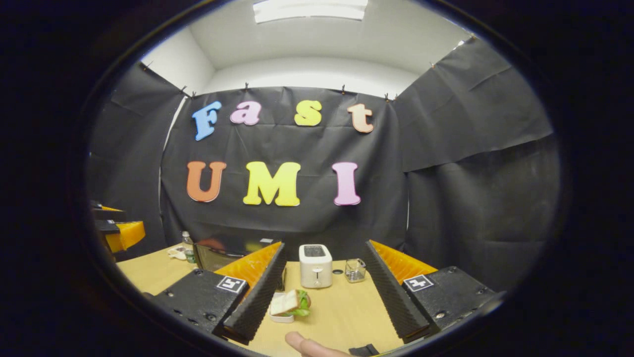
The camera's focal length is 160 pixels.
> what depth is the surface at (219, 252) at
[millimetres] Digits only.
439
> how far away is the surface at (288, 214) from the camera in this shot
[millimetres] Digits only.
933
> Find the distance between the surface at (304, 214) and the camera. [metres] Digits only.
0.940
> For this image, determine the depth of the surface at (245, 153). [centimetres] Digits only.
95.8
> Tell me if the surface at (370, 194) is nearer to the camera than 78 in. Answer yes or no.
Yes
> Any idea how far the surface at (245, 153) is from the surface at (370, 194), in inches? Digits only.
34.8
